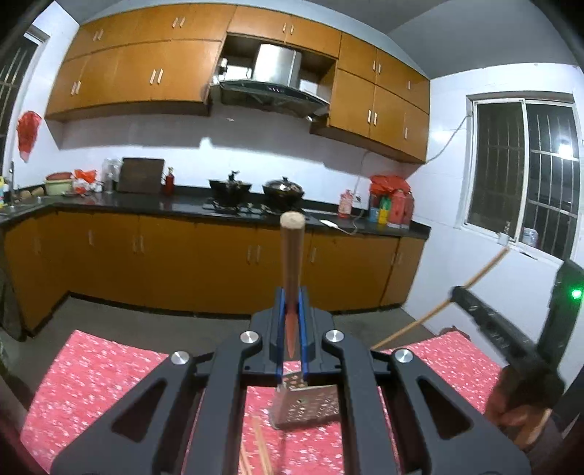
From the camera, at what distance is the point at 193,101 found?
1.228 metres

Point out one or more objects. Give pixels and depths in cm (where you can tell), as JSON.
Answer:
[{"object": "wooden chopstick", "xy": [291, 252]}, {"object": "red tablecloth", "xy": [91, 380]}, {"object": "perforated grey utensil holder", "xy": [305, 404], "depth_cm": 27.3}, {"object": "counter", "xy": [183, 208], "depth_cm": 128.9}]

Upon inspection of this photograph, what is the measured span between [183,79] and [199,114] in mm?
408

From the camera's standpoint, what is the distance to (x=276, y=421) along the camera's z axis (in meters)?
0.285

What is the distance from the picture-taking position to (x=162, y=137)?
1.533m

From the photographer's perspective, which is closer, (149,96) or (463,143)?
(149,96)

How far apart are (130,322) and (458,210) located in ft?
8.821

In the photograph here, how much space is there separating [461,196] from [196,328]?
2336mm

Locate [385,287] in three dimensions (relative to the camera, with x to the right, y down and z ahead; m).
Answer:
(0.855, 0.444, 1.865)

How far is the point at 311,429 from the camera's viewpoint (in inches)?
11.72

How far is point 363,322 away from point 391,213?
1.024 m

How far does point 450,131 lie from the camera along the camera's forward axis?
60.85 inches

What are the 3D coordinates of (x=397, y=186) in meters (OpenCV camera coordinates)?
(1.046, -0.513, 1.991)

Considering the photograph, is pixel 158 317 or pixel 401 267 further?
pixel 401 267

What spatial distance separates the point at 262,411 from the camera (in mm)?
324

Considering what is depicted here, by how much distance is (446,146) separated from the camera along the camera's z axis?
160.9 cm

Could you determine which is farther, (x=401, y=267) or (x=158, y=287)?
(x=401, y=267)

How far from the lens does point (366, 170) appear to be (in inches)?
84.00
